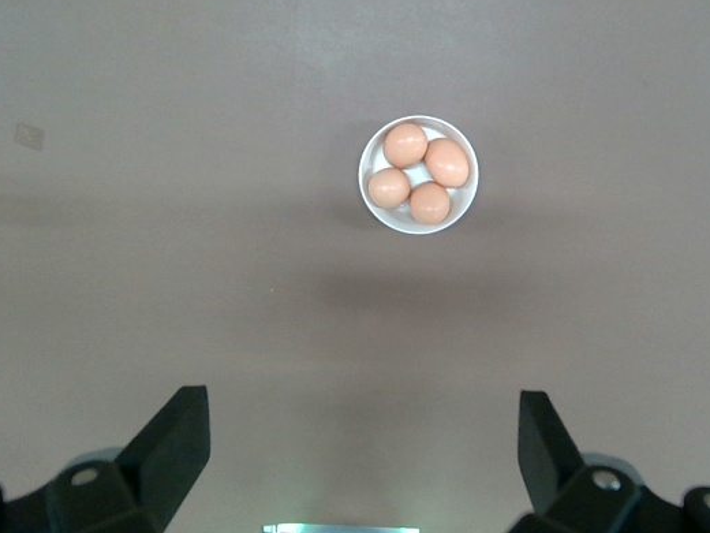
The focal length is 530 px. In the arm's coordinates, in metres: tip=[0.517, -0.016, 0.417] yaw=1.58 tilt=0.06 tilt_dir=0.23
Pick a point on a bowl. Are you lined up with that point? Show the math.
Bowl: at (398, 219)
Going straight down, the gripper lands at: (384, 202)
Gap right in the picture ≈ 0.014 m
Gap up in the picture ≈ -0.020 m
Picture right, in the arm's axes = (cos(yaw), sin(yaw)) = (cos(1.58), sin(1.58)) = (-0.009, 1.000)
Picture up, in the arm's axes = (-sin(yaw), cos(yaw)) = (-1.000, -0.009)
Move = gap right × picture right + gap up × picture up = 0.014 × (-0.009, 1.000) + (-0.020) × (-1.000, -0.009) = (0.020, 0.014) m
New position = tip + move = (0.517, -0.016) + (0.020, 0.014) = (0.537, -0.002) m
Distance to move = √(0.020² + 0.014²) = 0.024 m
Lined up (within 0.02 m)? 0.024 ≥ 0.02, so no
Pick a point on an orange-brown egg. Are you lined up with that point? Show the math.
Orange-brown egg: at (429, 200)
Going straight down, the gripper lands at: (384, 202)
Gap right in the picture ≈ 0.046 m
Gap up in the picture ≈ 0.002 m
Picture right, in the arm's axes = (cos(yaw), sin(yaw)) = (cos(1.58), sin(1.58)) = (-0.009, 1.000)
Picture up, in the arm's axes = (-sin(yaw), cos(yaw)) = (-1.000, -0.009)
Move = gap right × picture right + gap up × picture up = 0.046 × (-0.009, 1.000) + 0.002 × (-1.000, -0.009) = (-0.002, 0.046) m
New position = tip + move = (0.517, -0.016) + (-0.002, 0.046) = (0.515, 0.030) m
Distance to move = √((-0.002)² + 0.046²) = 0.046 m
Lined up (within 0.02 m)? 0.046 ≥ 0.02, so no
